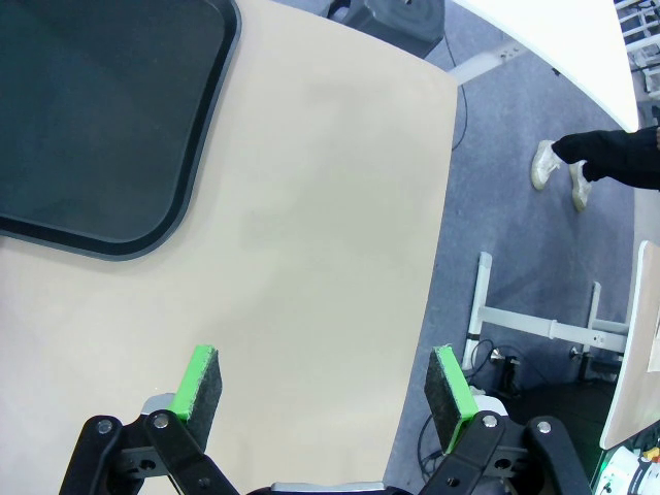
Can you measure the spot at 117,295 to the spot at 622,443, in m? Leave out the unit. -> 1.371
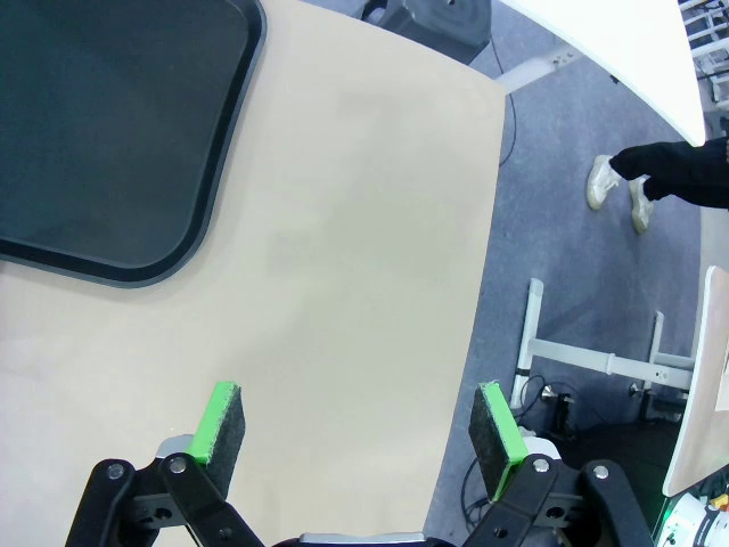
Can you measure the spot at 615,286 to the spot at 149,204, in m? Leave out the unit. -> 1.810
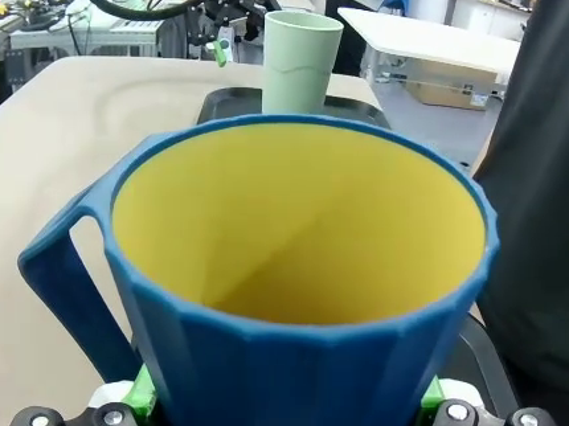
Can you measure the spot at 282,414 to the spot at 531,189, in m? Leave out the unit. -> 0.389
